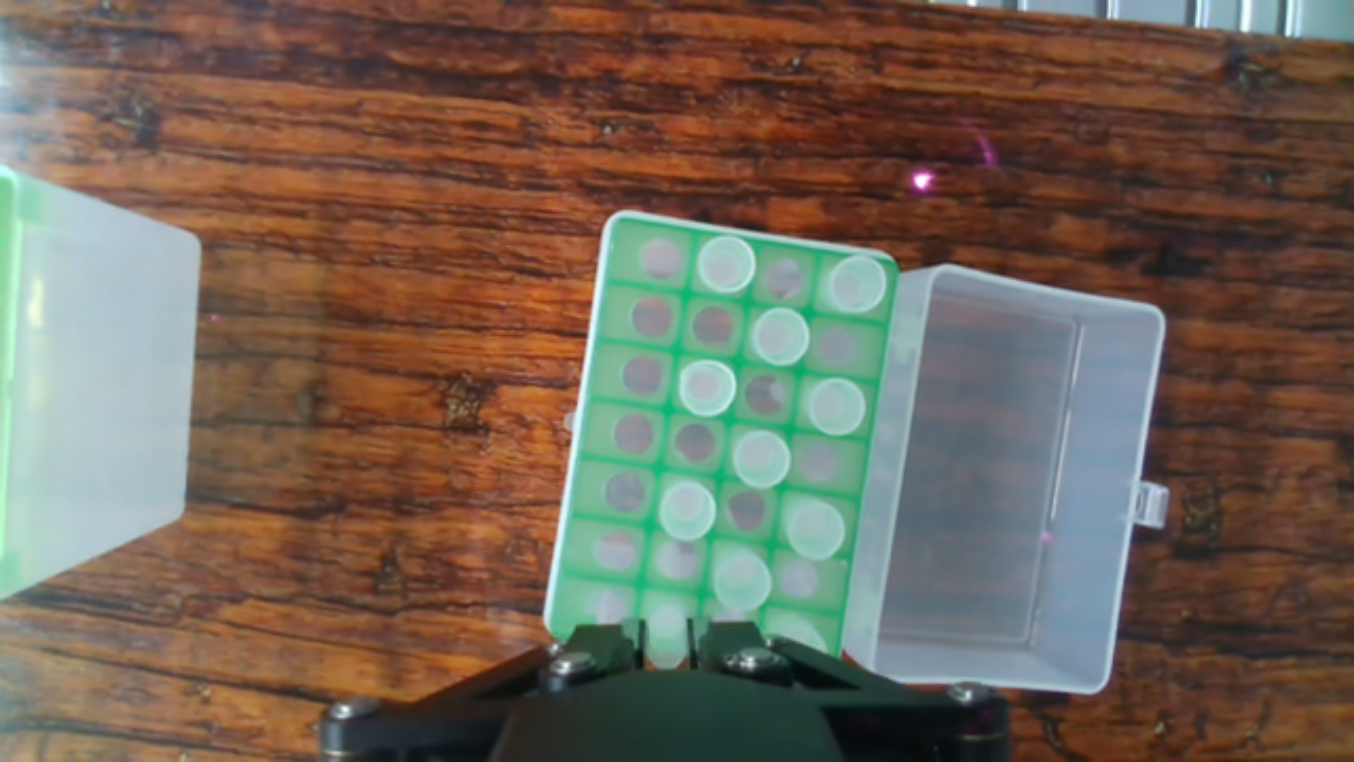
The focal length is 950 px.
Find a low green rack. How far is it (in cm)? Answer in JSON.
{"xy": [593, 424], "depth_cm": 27.3}
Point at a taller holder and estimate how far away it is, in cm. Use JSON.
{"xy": [106, 382], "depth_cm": 32.9}
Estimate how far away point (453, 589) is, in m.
0.403
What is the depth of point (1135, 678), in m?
0.414
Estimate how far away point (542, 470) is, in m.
0.404
